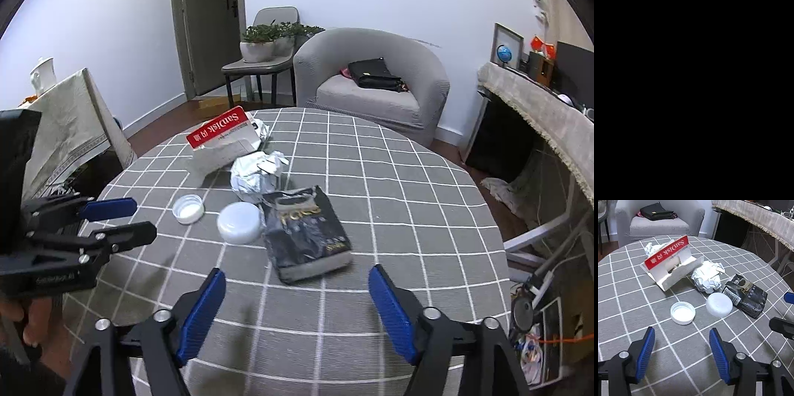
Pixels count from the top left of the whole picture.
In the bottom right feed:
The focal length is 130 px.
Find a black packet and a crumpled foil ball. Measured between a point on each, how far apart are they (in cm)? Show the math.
Black packet: at (746, 296), depth ≈ 17.9 cm
Crumpled foil ball: at (708, 278), depth ≈ 18.3 cm
Difference in the image plane ≈ 6.4 cm
Depth difference = 18.3 − 17.9 = 0.4 cm
Straight-line distance = √(difference in the image plane² + depth difference²) = √(6.4² + 0.4²) = 6.4 cm
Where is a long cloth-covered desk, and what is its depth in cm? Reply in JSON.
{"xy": [777, 222], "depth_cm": 60.4}
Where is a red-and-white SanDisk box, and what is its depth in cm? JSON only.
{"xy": [669, 264], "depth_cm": 19.3}
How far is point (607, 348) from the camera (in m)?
0.123
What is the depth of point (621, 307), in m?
0.164
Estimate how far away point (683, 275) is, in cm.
18.2
